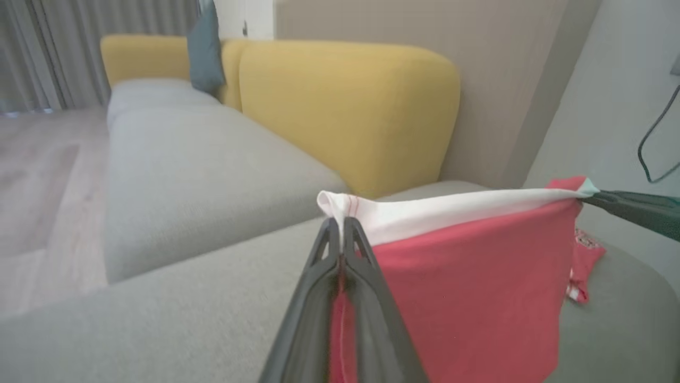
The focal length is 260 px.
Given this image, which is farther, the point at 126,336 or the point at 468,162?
the point at 468,162

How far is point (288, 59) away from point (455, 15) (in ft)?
1.872

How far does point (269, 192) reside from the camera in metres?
0.599

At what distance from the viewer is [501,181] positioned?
771 millimetres

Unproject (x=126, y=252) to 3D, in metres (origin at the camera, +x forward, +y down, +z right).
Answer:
(0.457, 0.089, -0.389)

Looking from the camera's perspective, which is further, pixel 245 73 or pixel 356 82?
pixel 245 73

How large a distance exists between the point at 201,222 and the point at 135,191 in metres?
0.170

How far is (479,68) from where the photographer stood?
2.394ft

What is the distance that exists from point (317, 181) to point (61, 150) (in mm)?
1826

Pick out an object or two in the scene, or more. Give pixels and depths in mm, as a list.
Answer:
- grey fabric sofa seat (186, 175): 588 mm
- teal cushion (204, 47): 1515 mm
- mustard-yellow padded backrest (345, 106): 747 mm

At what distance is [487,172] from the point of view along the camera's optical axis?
78.5 centimetres

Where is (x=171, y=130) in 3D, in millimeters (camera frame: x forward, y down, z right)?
(848, -244, -561)

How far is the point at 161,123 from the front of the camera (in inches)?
35.45

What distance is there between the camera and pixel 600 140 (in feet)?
2.439

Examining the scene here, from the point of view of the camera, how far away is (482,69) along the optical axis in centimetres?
72.4

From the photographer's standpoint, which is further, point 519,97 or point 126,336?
point 519,97

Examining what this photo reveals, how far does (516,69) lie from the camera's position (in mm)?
661

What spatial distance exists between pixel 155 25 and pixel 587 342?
3912 millimetres
